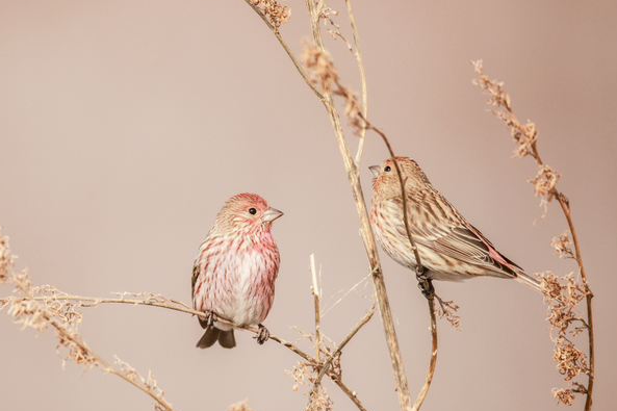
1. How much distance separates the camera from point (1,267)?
The distance from the camera to point (1,267) comes out to 40 cm.
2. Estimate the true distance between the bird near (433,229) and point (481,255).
The distance separating the bird near (433,229) and point (481,255) is roughly 5 cm.
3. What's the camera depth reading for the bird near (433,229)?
The bird near (433,229) appears at a camera distance of 65 cm.
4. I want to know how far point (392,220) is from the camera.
Looking through the camera, point (392,220) is about 63 cm away.
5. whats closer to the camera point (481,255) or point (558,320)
Looking at point (481,255) and point (558,320), the camera sits closer to point (558,320).
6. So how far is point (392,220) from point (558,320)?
The real-world distance between point (392,220) and point (558,320) is approximately 22 cm.
